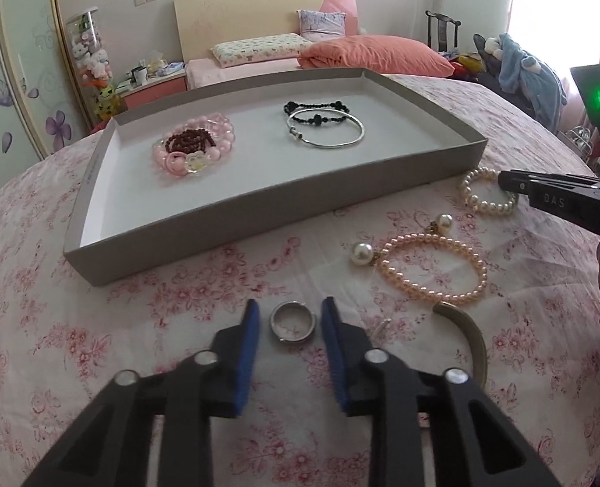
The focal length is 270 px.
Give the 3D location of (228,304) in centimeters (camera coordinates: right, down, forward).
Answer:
(-3.6, 3.1, 13.2)

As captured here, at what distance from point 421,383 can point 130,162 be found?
0.900 feet

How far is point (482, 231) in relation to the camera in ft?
0.537

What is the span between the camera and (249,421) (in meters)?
0.096

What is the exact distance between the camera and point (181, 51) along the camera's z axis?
149.6 cm

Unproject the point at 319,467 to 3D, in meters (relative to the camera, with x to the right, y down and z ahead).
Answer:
(0.009, 0.093, 0.083)

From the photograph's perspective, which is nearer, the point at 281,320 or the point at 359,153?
the point at 281,320

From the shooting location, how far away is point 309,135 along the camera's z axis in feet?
0.758

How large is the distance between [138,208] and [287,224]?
11.5 centimetres

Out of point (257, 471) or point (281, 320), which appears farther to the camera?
point (281, 320)

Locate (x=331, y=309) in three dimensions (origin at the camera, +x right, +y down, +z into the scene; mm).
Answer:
(13, 28, 110)

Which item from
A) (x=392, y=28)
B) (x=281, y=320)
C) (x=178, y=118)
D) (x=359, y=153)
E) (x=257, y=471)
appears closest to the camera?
(x=257, y=471)

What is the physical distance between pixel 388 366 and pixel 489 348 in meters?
0.093

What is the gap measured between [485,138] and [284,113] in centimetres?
20.3

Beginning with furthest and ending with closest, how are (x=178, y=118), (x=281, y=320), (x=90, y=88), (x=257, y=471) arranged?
(x=90, y=88)
(x=178, y=118)
(x=281, y=320)
(x=257, y=471)

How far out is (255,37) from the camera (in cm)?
159.9

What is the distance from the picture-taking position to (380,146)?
0.223m

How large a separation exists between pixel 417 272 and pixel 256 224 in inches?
3.78

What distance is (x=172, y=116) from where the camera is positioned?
25.2 centimetres

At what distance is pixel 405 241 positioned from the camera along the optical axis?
152 mm

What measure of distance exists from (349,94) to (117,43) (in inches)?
82.11

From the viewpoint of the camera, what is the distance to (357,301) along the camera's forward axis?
13.3cm

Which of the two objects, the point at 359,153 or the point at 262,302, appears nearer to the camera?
the point at 262,302
